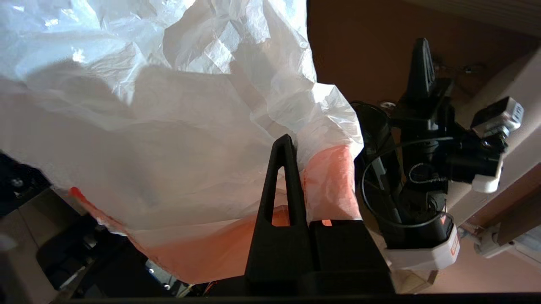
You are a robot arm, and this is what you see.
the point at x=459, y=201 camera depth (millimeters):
625
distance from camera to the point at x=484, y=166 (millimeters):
333
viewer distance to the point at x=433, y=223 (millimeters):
425
